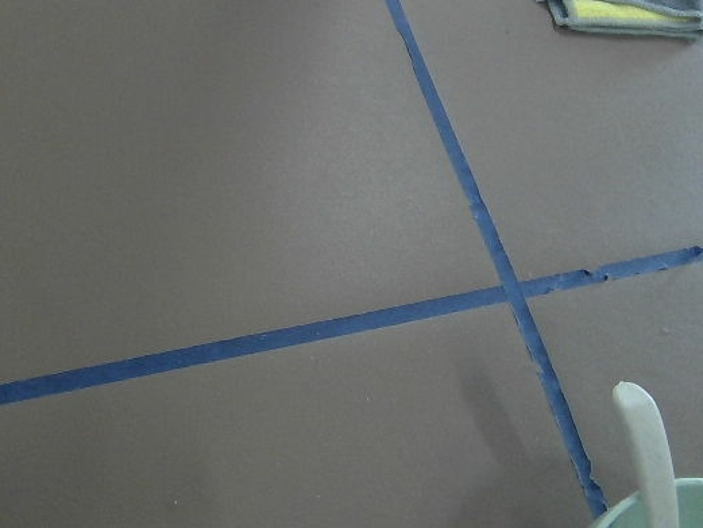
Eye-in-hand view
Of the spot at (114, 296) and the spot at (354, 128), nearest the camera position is the spot at (114, 296).
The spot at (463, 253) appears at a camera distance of 35.7 cm.
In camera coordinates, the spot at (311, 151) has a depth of 36.9 cm.
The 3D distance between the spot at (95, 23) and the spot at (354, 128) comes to 17.1 cm.
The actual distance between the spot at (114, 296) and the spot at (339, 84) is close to 18.9 cm.
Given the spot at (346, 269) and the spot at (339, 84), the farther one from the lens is the spot at (339, 84).
